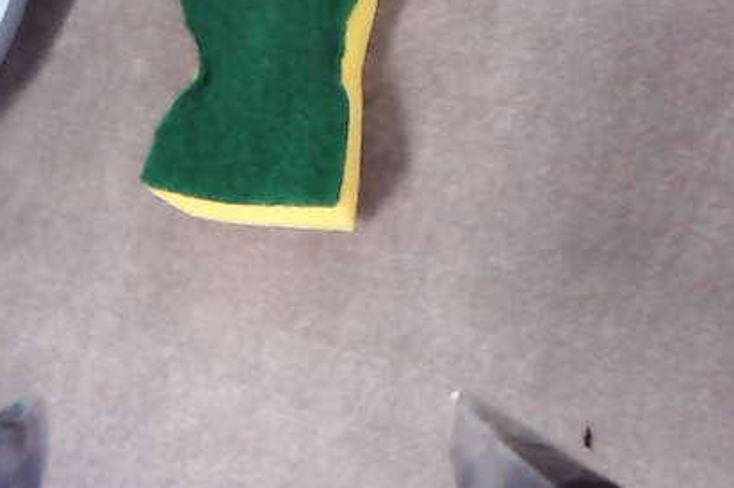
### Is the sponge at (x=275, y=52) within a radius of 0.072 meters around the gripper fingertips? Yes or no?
No.

